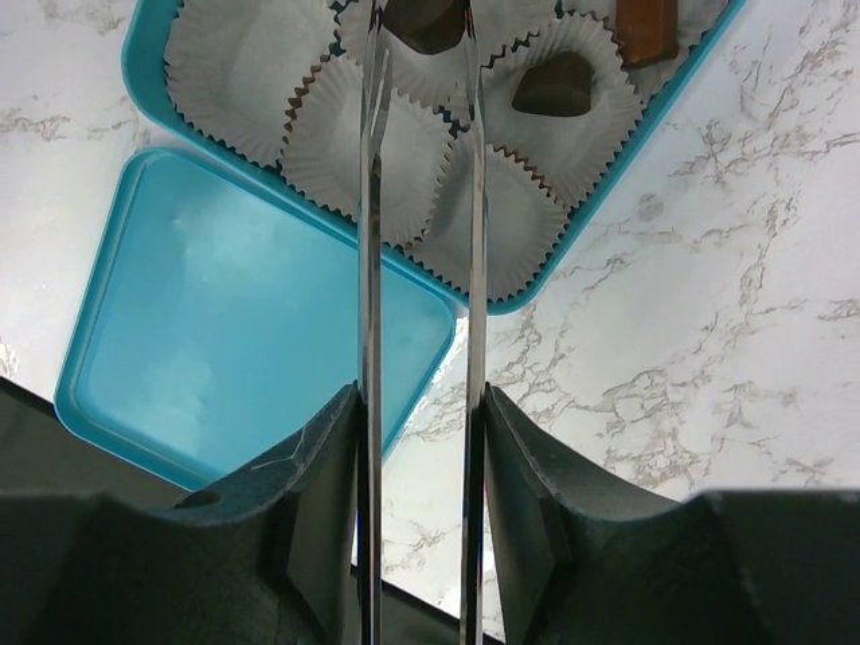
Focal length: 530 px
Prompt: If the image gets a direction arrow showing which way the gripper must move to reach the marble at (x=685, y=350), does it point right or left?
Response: Right

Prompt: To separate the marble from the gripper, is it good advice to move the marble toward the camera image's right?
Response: Yes

